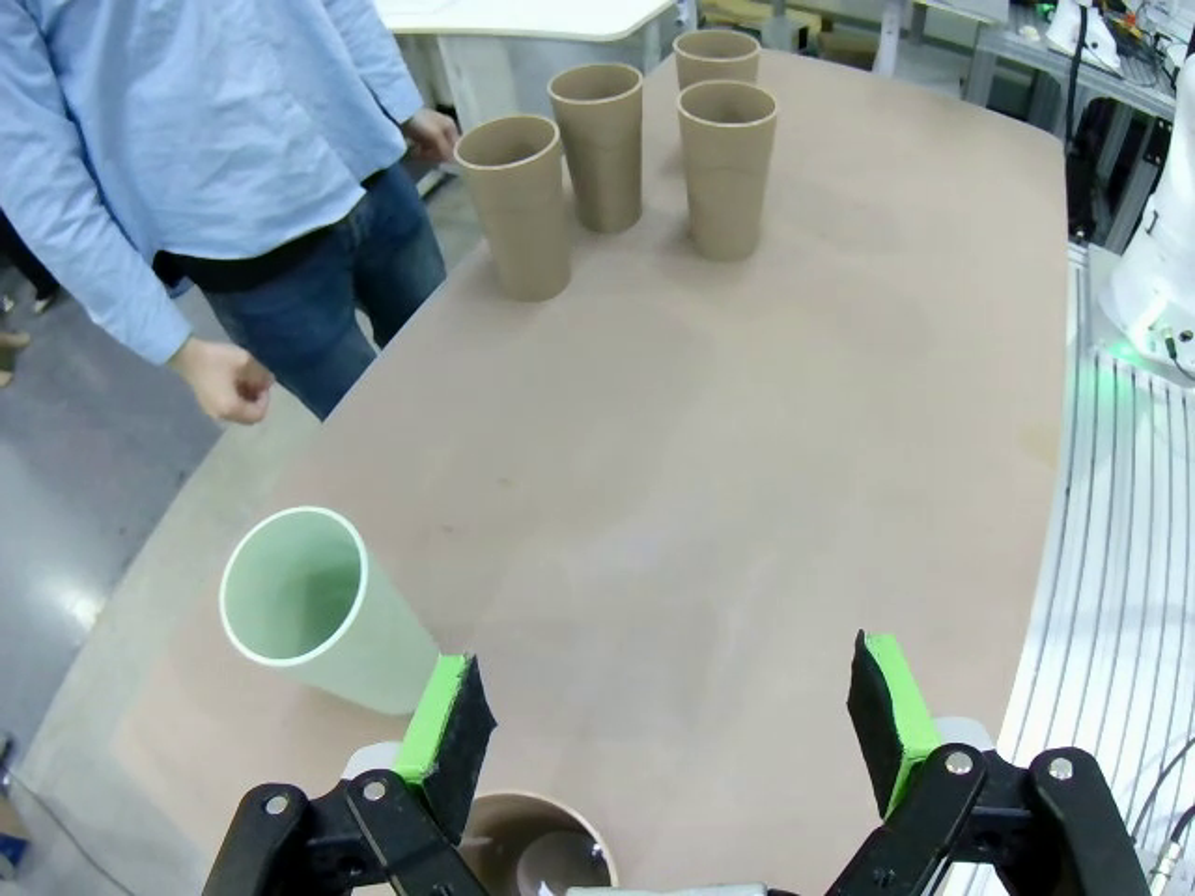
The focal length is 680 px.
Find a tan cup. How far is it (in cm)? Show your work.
Location: (533, 219)
Endpoints: (478, 213), (564, 204)
Size in pixels = sqrt((564 - 478)**2 + (213 - 204)**2) = 86 px
Real size ~ 7.3 cm
Depth = focal length * real size / size in pixels = 680 * 7.3 / 86 = 57.7 cm
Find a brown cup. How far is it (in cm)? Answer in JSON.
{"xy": [604, 187], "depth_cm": 62.1}
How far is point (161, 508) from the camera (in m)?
1.641
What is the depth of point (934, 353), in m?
0.555
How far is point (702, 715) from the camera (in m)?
0.413
